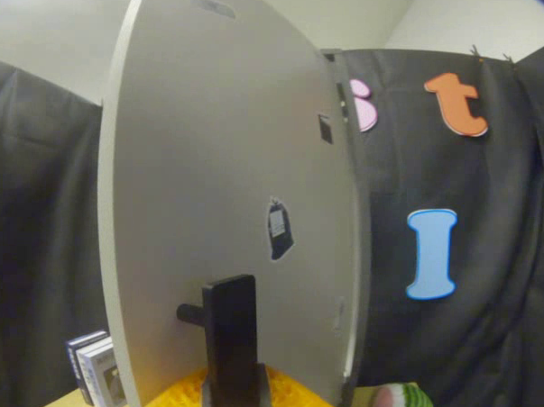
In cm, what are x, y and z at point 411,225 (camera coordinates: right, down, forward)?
(40.1, 5.7, 77.9)

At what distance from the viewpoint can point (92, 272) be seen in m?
0.92

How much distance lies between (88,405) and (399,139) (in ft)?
4.32

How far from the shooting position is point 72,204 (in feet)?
2.94

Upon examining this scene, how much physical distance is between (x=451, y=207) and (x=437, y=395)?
0.73 m

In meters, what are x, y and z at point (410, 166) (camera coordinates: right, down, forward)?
(0.399, -0.137, 0.789)

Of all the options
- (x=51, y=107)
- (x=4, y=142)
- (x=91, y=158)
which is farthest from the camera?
(x=91, y=158)

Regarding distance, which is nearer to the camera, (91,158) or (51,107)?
(51,107)

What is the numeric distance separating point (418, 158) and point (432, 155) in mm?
47

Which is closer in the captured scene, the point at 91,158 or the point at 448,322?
the point at 448,322

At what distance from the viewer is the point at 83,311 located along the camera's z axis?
2.750 feet

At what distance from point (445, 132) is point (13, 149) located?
1.33 metres

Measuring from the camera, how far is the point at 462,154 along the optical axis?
73.2cm

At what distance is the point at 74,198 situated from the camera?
905mm

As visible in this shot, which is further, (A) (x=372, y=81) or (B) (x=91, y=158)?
(B) (x=91, y=158)

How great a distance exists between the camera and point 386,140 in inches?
32.16

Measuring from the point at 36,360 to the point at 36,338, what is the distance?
0.09 metres

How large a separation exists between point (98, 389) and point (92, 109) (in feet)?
3.88

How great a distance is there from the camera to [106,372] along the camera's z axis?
0.57 m

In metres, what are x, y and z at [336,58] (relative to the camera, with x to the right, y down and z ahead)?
(0.109, -0.275, 0.418)

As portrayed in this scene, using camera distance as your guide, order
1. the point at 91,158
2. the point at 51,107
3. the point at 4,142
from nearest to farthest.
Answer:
the point at 4,142 → the point at 51,107 → the point at 91,158

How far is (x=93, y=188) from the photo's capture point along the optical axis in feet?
3.27

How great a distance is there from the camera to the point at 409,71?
79.4 centimetres
